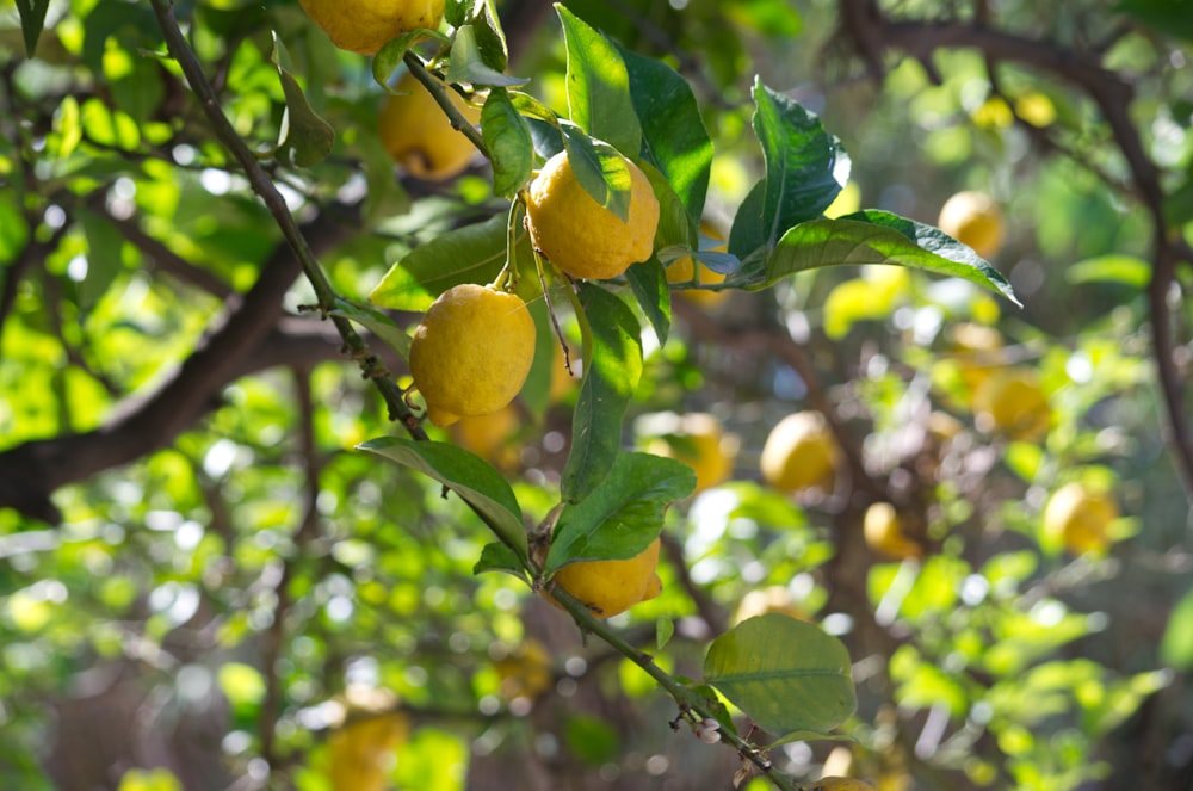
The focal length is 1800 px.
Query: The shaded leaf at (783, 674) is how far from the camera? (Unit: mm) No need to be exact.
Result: 1002 millimetres.
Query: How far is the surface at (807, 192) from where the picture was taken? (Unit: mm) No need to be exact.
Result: 995 millimetres.
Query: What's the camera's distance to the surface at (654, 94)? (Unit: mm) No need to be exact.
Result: 1029 millimetres.
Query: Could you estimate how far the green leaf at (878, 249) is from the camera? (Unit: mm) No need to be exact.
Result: 905 millimetres.
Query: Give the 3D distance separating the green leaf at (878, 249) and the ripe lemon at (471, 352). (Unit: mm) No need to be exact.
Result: 211 millimetres.
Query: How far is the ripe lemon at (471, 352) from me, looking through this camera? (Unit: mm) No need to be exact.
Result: 899 millimetres.
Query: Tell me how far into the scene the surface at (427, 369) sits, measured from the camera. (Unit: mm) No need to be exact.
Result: 916 millimetres.
